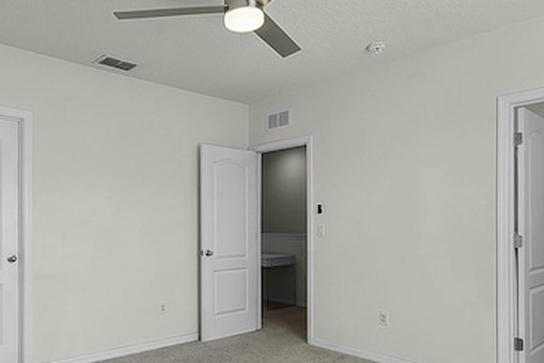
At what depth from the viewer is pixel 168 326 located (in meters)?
4.46

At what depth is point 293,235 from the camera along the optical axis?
6832mm

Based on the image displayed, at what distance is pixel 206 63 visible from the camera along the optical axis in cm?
402

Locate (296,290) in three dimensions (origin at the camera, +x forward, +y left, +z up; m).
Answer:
(6.83, -0.34, -1.62)

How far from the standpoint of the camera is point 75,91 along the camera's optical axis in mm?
3912

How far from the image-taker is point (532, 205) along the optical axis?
3715 mm

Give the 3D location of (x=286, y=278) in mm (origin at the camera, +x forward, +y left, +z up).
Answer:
(6931, -188, -1466)

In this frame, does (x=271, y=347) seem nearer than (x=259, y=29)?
No

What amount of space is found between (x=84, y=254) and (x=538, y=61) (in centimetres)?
374

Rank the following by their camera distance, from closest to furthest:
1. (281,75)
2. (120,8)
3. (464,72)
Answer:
(120,8) → (464,72) → (281,75)

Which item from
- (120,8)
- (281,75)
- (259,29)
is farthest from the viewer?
(281,75)

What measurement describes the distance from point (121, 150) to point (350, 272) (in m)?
2.41

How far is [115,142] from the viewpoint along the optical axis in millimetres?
4167

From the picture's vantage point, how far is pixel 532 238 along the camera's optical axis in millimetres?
3690

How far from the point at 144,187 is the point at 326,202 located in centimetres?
178

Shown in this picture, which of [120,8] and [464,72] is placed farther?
[464,72]

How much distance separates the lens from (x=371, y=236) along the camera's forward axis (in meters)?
4.22

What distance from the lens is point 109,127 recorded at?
413 centimetres

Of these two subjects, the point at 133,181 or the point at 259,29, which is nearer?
the point at 259,29

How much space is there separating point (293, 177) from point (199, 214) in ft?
8.04

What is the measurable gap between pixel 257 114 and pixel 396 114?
170 cm

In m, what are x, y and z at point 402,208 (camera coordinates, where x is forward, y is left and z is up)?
(4.04, -1.07, -0.24)

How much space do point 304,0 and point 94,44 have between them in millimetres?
1647
